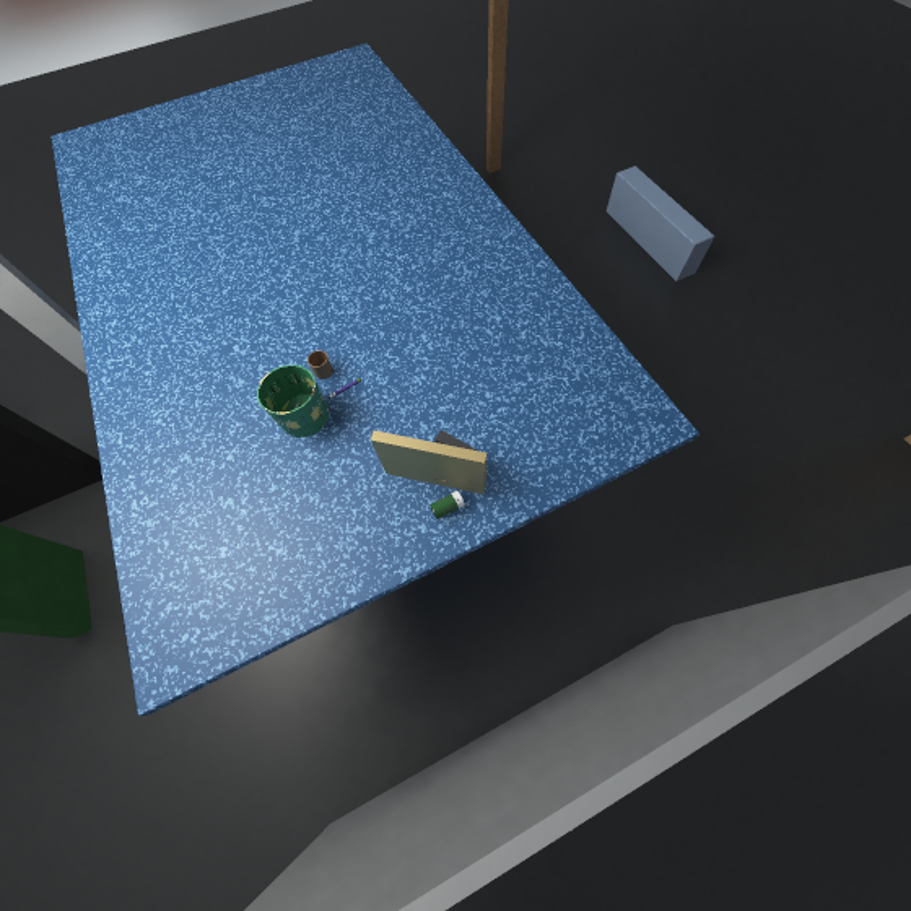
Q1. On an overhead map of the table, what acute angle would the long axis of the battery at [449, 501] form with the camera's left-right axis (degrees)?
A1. 28

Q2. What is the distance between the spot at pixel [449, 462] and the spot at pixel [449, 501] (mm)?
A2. 98

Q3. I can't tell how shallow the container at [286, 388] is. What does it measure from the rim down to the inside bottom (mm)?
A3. 98

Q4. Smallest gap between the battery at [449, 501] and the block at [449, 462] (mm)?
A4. 11

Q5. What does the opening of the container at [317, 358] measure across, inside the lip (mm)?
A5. 43

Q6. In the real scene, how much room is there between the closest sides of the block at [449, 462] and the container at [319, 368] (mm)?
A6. 274

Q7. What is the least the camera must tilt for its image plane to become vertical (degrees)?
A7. 64

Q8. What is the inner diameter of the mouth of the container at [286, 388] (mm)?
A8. 112

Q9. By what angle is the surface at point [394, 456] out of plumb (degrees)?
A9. 0

